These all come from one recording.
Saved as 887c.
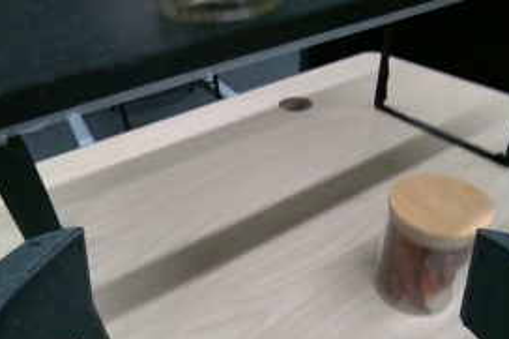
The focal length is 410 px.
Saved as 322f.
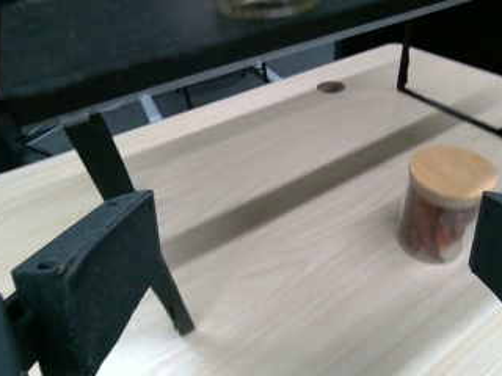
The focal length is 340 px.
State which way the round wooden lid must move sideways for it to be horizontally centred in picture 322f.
left

